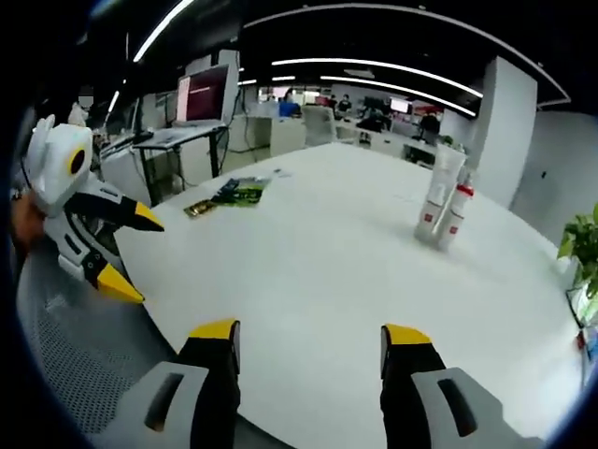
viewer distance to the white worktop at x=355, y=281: 10.1 inches
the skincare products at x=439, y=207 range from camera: 11.6 inches
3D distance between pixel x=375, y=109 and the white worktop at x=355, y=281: 219.2 inches
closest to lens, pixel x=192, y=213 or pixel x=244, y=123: pixel x=192, y=213
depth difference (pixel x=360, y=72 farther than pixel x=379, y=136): 74.6 inches
